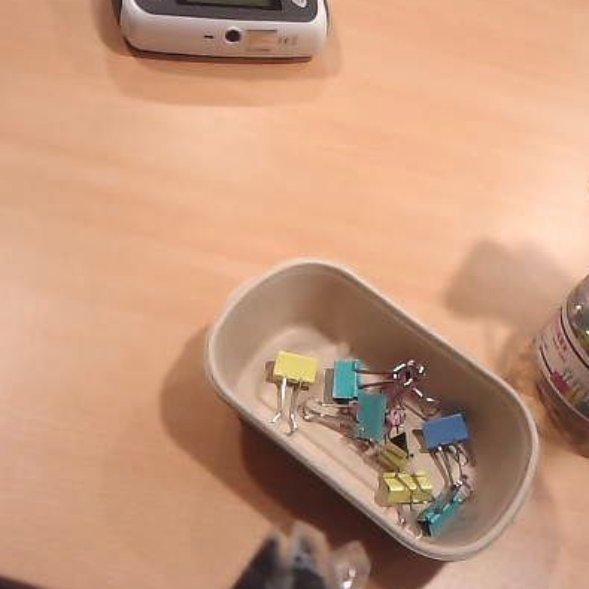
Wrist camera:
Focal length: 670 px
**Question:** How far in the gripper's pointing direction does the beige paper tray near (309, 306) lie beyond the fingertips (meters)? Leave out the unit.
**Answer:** 0.298

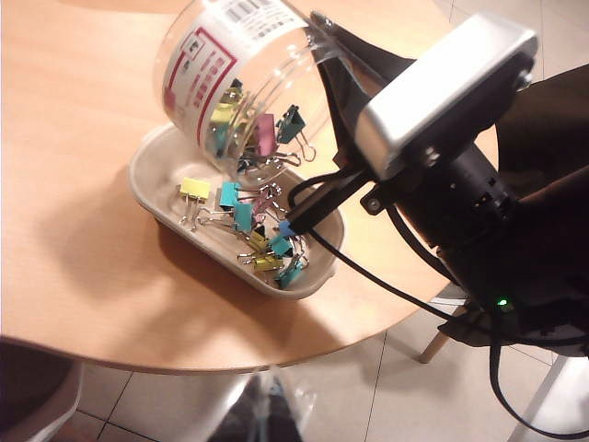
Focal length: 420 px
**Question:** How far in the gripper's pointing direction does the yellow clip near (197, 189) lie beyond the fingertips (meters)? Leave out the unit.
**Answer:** 0.282

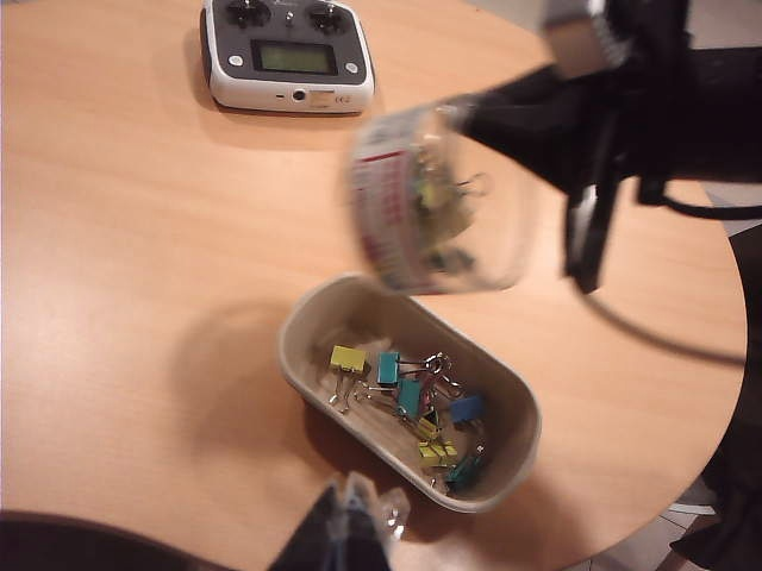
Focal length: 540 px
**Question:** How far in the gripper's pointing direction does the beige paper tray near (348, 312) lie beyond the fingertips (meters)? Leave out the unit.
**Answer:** 0.294

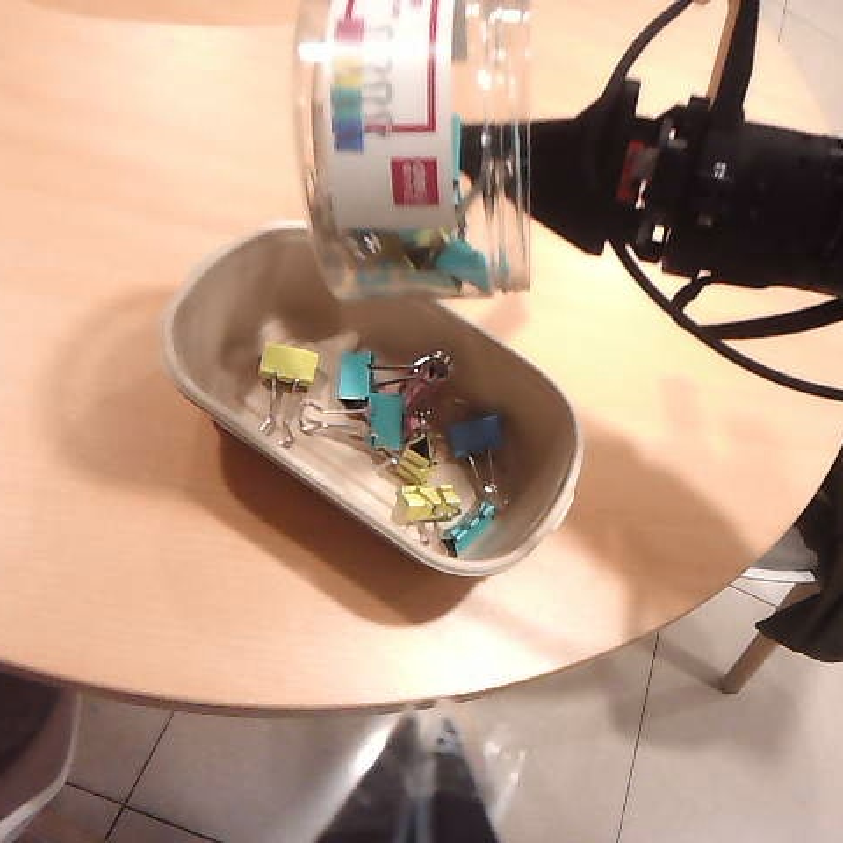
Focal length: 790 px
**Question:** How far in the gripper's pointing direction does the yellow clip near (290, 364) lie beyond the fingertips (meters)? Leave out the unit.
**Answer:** 0.279

